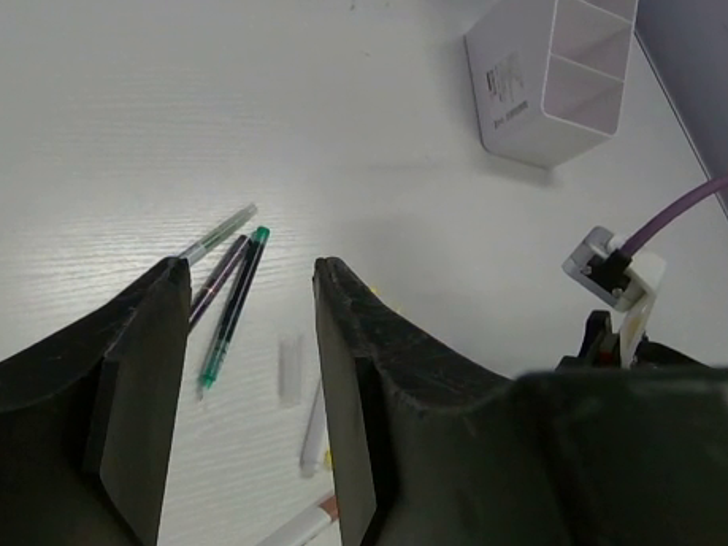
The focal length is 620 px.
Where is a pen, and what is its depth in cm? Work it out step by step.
Location: (254, 253)
Endpoints: (202, 393), (262, 227)
Apparent span = √((262 - 202)² + (393 - 227)²) = 177 px
True span ≈ 11.6 cm
Depth = focal length · true span / apparent span = 620 · 11.6 / 177 = 40.6 cm
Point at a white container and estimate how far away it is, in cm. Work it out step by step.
Location: (581, 32)
Endpoints: (466, 37), (626, 61)
Apparent span = √((626 - 466)² + (61 - 37)²) = 162 px
True span ≈ 14.5 cm
Depth = focal length · true span / apparent span = 620 · 14.5 / 162 = 55.5 cm
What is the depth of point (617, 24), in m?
0.55
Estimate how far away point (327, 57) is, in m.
0.53
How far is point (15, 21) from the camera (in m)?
0.41
